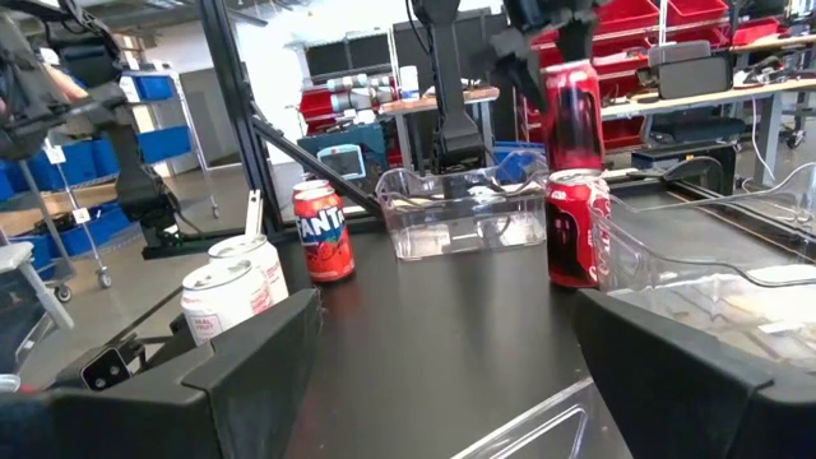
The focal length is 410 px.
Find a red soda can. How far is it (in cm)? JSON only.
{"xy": [319, 204], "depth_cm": 53.7}
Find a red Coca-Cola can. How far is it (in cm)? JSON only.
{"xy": [576, 190], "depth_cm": 43.5}
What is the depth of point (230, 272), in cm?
33.4
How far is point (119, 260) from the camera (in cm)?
347.9
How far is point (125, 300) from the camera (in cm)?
269.8
